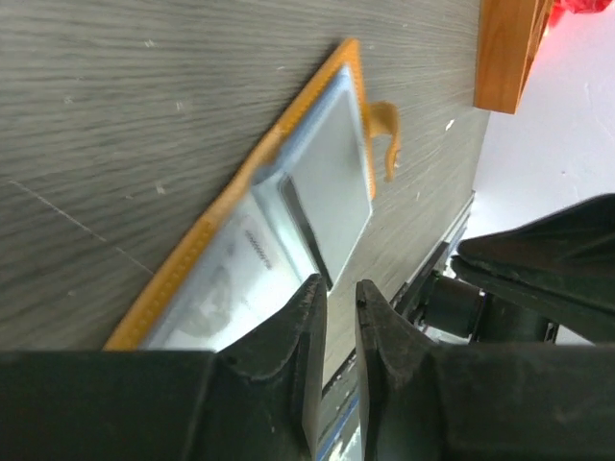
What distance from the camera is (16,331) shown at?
9.2 centimetres

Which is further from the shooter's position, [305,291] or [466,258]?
[466,258]

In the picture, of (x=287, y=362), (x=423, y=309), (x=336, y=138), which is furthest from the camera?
(x=423, y=309)

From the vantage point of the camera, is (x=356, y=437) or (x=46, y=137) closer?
(x=46, y=137)

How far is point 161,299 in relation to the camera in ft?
0.392

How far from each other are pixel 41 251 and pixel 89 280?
0.049ft

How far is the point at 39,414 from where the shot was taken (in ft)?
0.108

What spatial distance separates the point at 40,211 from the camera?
0.090m

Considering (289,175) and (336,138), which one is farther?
(336,138)

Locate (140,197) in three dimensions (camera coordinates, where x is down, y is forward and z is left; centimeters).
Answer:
(-0.8, 11.0, 4.2)

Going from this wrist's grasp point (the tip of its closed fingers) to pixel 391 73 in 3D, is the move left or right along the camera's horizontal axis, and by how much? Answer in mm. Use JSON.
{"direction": "right", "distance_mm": 36}

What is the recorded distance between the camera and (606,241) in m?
0.153

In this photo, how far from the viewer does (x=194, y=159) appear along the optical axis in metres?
0.122

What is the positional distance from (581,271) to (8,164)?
0.556 feet

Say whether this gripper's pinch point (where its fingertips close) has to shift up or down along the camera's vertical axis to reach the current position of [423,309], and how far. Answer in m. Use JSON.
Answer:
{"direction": "down", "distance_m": 0.071}

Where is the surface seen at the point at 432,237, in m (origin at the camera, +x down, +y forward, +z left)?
(0.009, 0.484, -0.150)

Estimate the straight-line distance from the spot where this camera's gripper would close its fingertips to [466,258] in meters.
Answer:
0.057

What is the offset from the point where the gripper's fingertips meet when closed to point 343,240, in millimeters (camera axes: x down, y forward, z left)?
(-14, 60, -7)

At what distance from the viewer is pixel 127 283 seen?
11.4 cm

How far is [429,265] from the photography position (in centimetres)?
48.7

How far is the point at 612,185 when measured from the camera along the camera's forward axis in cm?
59.6

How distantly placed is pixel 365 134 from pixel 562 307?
116 mm

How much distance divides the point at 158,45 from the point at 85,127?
2.6 cm

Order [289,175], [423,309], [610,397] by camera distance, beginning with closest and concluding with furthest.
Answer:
[610,397]
[289,175]
[423,309]

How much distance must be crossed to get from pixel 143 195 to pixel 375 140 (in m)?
0.155

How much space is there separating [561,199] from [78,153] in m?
0.722

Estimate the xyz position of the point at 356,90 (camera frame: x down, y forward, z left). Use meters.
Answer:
(-0.062, 0.182, -0.022)
